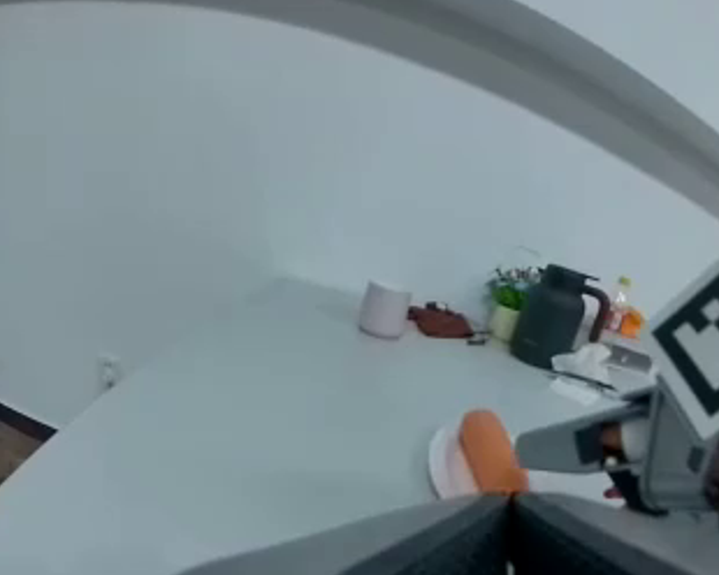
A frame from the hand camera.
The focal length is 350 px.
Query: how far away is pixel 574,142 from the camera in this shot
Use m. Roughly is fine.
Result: approx. 0.75 meters
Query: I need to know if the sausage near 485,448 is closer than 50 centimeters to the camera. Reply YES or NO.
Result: YES
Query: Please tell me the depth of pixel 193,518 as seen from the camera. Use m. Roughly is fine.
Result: approx. 0.22 meters
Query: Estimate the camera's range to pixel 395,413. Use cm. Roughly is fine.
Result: approx. 39 centimeters
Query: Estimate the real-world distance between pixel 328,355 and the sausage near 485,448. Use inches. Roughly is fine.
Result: approx. 11 inches
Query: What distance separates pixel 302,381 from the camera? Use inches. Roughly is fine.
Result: approx. 17 inches
